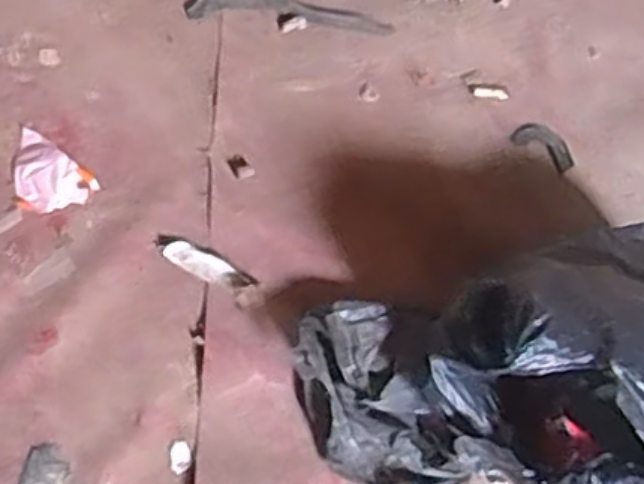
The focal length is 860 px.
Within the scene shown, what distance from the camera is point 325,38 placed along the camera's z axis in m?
0.929

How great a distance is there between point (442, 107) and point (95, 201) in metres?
0.368

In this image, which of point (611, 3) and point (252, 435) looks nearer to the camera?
point (252, 435)

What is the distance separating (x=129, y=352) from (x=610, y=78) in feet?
1.844

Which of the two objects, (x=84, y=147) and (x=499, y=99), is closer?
(x=84, y=147)

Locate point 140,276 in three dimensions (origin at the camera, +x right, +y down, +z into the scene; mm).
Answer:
(-175, 33, 810)

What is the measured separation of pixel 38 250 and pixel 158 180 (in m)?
0.138

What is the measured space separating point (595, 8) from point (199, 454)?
2.067 feet

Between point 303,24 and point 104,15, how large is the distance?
0.213 metres

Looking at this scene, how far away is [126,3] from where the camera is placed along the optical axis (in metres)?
0.904

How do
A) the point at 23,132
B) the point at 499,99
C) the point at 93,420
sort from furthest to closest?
the point at 499,99
the point at 23,132
the point at 93,420

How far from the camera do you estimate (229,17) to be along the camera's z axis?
3.022 feet

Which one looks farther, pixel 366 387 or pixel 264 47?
pixel 264 47

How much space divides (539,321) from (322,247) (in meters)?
0.235

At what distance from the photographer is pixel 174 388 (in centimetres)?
77.4

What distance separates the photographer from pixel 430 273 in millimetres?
838

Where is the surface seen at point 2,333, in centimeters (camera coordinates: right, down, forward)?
(-29.7, 8.6, 76.7)

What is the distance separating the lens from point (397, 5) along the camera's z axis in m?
0.965

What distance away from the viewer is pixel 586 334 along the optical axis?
2.269ft

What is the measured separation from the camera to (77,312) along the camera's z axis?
782mm

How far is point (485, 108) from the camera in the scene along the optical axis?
0.928 meters

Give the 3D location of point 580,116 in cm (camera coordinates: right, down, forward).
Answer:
(25.5, -12.8, 94.1)

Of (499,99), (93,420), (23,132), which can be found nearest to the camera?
(93,420)
